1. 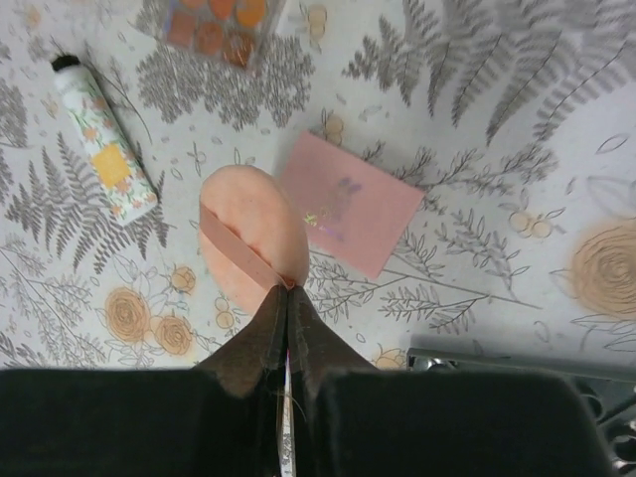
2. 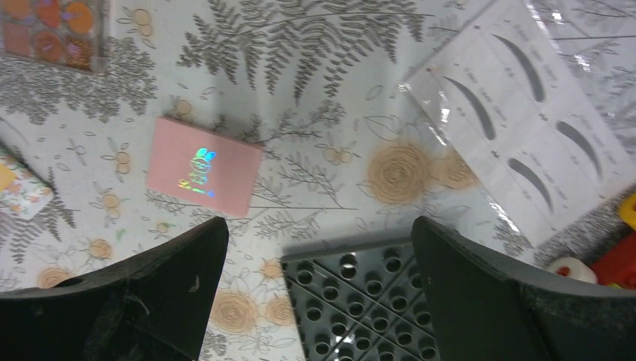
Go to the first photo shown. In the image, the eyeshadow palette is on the left.
